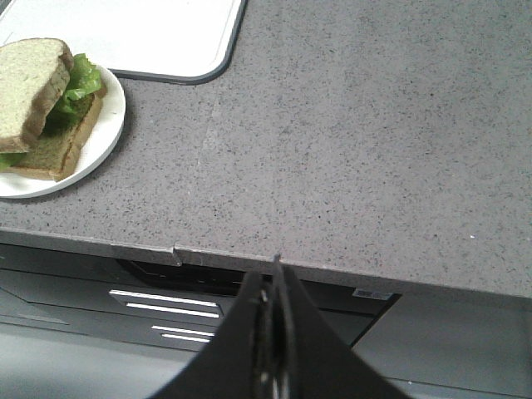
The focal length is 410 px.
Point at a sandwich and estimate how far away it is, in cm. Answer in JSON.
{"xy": [52, 89], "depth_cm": 37.7}
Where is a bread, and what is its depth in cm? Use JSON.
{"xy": [36, 66], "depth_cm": 39.1}
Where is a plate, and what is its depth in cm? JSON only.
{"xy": [15, 186], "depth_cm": 39.6}
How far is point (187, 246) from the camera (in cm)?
36.8
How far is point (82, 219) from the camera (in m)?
0.38
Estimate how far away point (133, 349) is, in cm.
109.9
